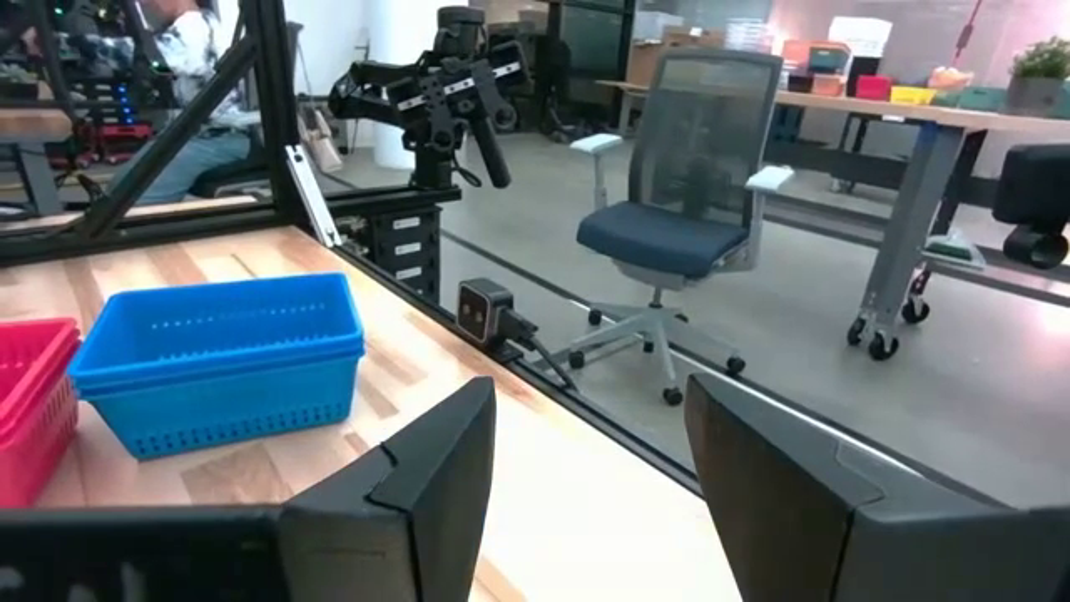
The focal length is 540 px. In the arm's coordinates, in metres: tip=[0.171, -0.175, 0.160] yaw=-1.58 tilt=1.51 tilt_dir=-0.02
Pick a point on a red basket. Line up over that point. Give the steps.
Red basket: at (30, 410)
Going straight down, the gripper lands: below the picture
Gap right in the picture ≈ -0.264 m
Gap up in the picture ≈ 0.140 m
Picture right, in the arm's axes = (cos(yaw), sin(yaw)) = (cos(-1.58), sin(-1.58)) = (-0.009, -1.000)
Picture up, in the arm's axes = (-sin(yaw), cos(yaw)) = (1.000, -0.009)
Move = gap right × picture right + gap up × picture up = -0.264 × (-0.009, -1.000) + 0.140 × (1.000, -0.009) = (0.142, 0.263) m
Goal = tip + move = (0.171, -0.175) + (0.142, 0.263) = (0.313, 0.088) m
Distance to move = √(0.142² + 0.263²) = 0.299 m
Lined up before the move (within 0.02 m)? 0.299 ≥ 0.02, so no
